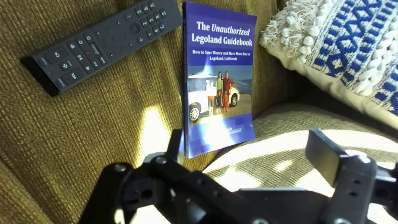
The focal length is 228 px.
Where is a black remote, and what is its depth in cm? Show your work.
Location: (102, 46)
Endpoints: (35, 78), (179, 10)
Size in pixels = sqrt((179 - 35)^2 + (78 - 10)^2) = 159 px
True size: about 18.2 cm
Distance = focal length * true size / size in pixels = 228 * 18.2 / 159 = 26.1 cm
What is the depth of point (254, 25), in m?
0.418
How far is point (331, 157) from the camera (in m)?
0.129
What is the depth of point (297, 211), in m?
0.083
